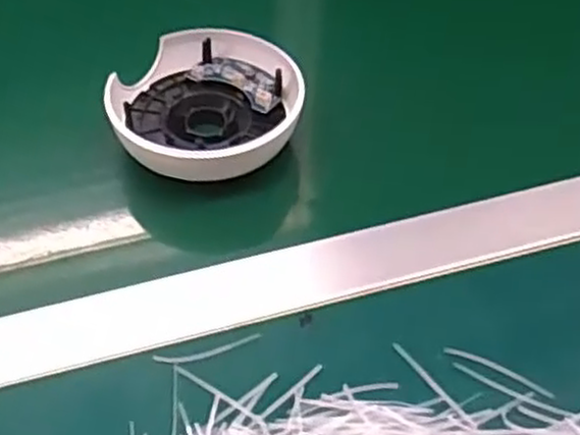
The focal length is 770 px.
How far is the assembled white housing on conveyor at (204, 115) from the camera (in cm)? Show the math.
Endpoints: (102, 100), (305, 100)
Actual span ≈ 12.5 cm
Span in pixels = 305 - 102 = 203 px
Depth = focal length · actual span / span in pixels = 770 · 12.5 / 203 = 47.4 cm
